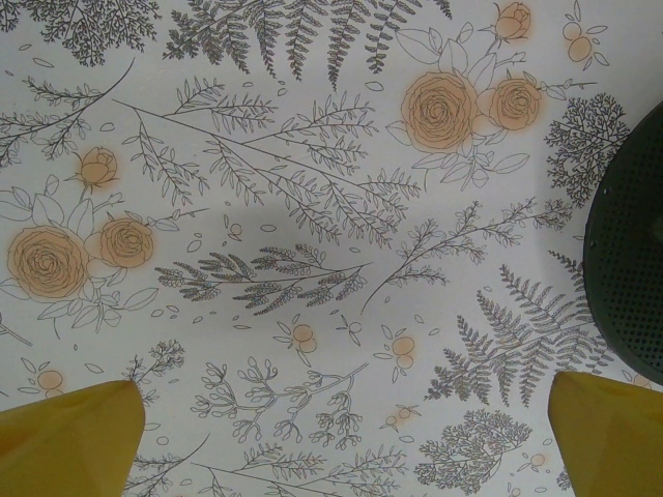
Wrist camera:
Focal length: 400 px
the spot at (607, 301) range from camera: 23 cm
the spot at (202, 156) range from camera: 20 cm
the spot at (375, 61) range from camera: 20 cm
